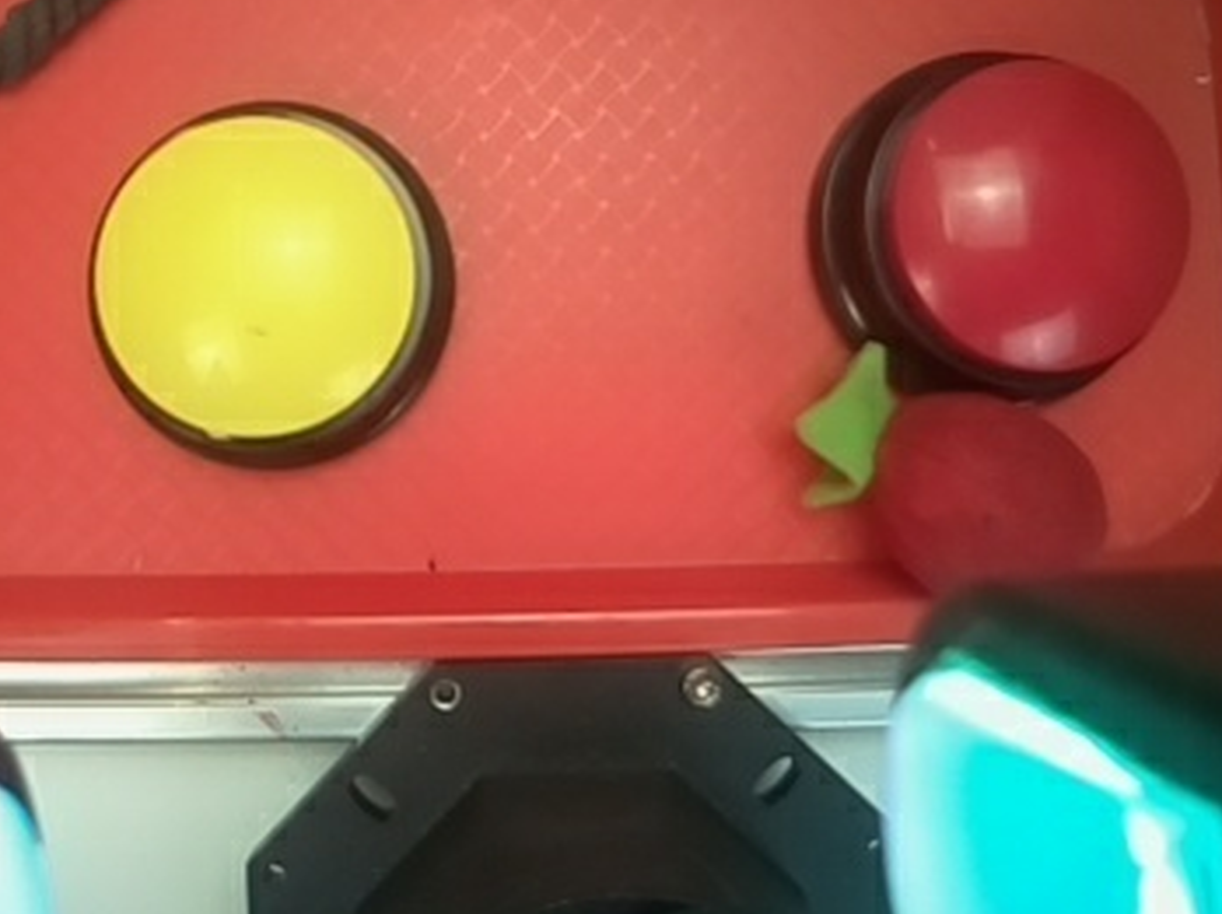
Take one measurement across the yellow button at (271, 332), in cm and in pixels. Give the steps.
True size ≈ 8.0 cm
Edges: (271, 106), (271, 464)
Size in the image = 464 - 106 = 358 px
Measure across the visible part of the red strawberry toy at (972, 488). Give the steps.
True size ≈ 4.9 cm
Edges: (874, 509), (1090, 464)
Size in the image = √((1090 - 874)² + (509 - 464)²) = 221 px
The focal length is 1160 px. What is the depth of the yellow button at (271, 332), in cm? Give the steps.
Distance from the camera = focal length × true size / size in the image = 1160 × 8.0 / 358 = 25.9 cm
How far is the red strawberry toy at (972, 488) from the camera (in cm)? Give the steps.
Distance from the camera = focal length × true size / size in the image = 1160 × 4.9 / 221 = 25.7 cm
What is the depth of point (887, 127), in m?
0.267
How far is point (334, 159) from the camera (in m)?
0.252
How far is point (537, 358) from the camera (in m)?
0.286
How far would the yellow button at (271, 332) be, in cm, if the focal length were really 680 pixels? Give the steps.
Distance from the camera = focal length × true size / size in the image = 680 × 8.0 / 358 = 15.2 cm
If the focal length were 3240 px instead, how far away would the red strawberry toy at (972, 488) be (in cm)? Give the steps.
Distance from the camera = focal length × true size / size in the image = 3240 × 4.9 / 221 = 71.8 cm
